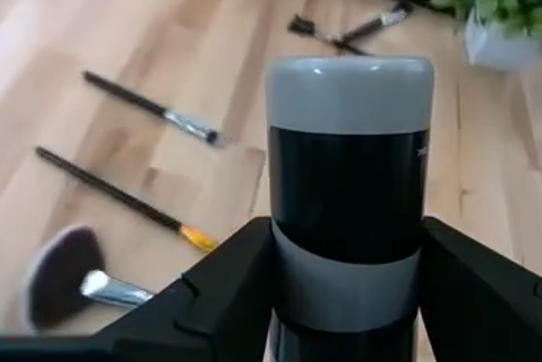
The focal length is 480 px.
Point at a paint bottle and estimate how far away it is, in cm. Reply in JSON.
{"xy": [352, 214], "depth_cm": 8.6}
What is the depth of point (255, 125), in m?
0.422
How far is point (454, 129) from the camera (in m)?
0.476
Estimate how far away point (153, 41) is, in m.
0.456
